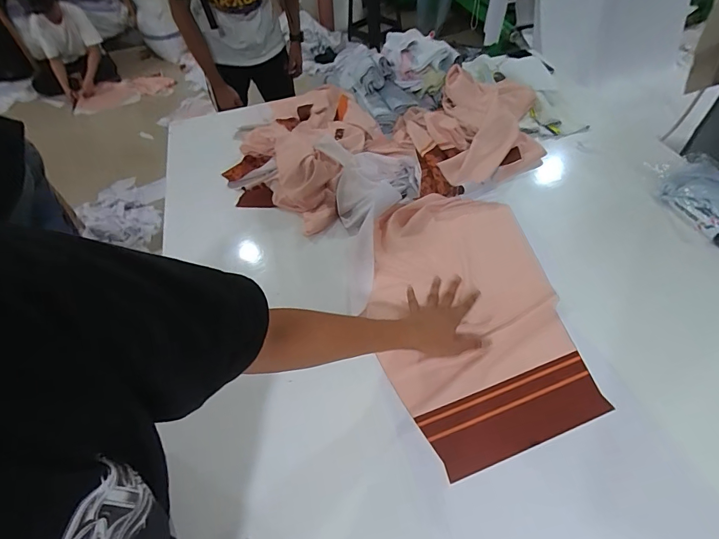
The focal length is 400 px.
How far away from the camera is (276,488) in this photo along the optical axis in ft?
1.92

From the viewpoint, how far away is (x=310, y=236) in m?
0.88

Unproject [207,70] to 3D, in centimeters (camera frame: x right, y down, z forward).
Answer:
(-69.1, -90.9, 179.6)

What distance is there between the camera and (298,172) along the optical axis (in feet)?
2.97

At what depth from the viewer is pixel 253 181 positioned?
3.278 ft

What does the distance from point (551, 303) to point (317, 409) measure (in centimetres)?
43.3

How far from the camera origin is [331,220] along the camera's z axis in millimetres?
892

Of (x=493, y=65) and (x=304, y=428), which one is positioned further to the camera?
(x=493, y=65)

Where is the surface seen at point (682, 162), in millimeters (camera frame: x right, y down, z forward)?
(718, -239, 870)

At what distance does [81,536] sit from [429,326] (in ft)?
1.55

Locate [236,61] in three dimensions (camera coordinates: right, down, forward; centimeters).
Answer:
(-50.9, -87.1, 164.2)

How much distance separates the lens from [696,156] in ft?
2.88

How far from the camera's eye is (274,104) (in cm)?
120.1

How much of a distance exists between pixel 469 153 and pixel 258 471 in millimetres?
765

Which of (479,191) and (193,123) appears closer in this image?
(479,191)

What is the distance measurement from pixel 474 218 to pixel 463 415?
0.41 m

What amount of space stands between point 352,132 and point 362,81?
0.14m

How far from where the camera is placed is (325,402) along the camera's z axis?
2.102 feet

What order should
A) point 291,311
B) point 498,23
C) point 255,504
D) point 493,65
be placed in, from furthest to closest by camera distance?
point 498,23
point 493,65
point 255,504
point 291,311

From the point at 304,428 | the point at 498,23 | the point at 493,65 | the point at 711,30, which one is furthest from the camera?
the point at 498,23

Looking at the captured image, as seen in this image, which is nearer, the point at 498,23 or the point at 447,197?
the point at 447,197

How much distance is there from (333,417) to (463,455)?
200mm

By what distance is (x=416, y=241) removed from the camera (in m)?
0.83
